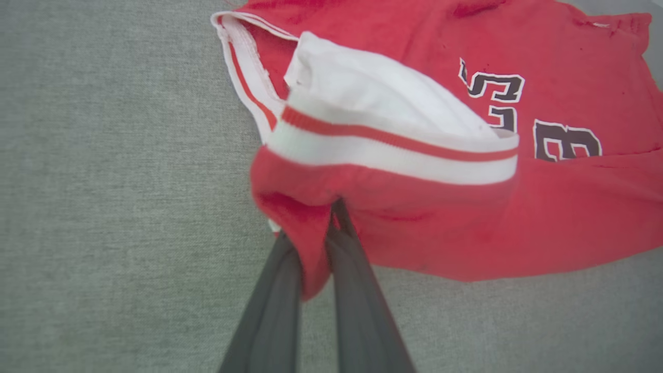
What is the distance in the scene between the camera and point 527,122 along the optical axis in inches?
7.44

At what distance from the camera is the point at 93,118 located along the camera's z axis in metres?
0.13

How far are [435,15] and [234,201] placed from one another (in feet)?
0.60

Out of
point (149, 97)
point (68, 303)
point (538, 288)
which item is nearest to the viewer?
point (68, 303)

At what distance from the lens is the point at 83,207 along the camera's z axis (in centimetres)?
12.1

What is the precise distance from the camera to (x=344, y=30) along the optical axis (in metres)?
0.17

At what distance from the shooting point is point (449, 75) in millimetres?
174

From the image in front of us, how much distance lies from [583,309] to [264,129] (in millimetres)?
260

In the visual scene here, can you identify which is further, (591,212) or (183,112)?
(591,212)

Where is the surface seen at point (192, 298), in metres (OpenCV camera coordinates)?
(-0.067, 0.059, 0.122)

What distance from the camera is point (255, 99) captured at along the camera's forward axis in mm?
144

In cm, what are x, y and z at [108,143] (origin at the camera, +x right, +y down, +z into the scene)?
(-11.6, -1.8, 13.0)

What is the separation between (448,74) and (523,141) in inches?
3.01

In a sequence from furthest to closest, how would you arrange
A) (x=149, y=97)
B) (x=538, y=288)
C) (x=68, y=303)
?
1. (x=538, y=288)
2. (x=149, y=97)
3. (x=68, y=303)

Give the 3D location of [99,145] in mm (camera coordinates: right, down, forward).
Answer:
(-120, -16, 129)

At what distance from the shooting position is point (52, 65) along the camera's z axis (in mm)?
134

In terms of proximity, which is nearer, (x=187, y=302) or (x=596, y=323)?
(x=187, y=302)

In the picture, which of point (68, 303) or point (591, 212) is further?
point (591, 212)

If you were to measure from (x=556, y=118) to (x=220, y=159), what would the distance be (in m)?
0.25

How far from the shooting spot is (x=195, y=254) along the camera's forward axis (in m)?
0.13

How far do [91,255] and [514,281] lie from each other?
24.5 centimetres

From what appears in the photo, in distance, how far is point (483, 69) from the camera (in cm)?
19.3

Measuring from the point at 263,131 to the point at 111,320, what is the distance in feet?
0.38
